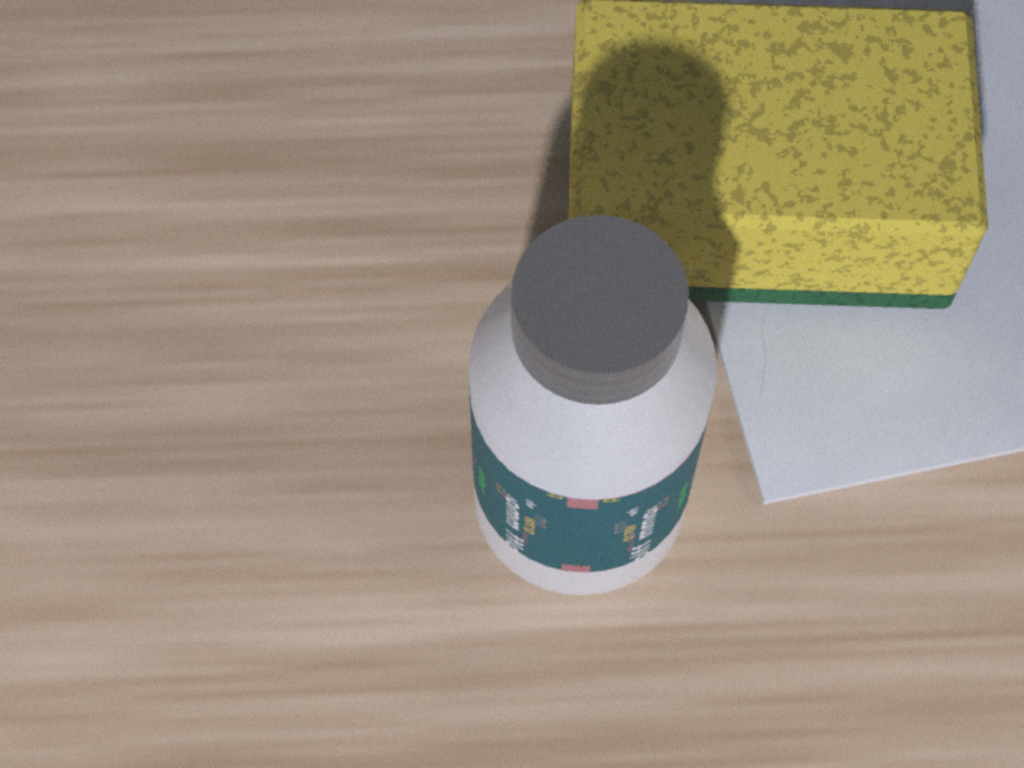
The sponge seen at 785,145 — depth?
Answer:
39.6 cm or so.
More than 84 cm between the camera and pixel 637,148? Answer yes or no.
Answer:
no
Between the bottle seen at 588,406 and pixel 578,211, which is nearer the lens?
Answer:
It looks like the bottle seen at 588,406 is nearer.
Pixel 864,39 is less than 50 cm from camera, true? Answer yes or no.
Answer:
yes
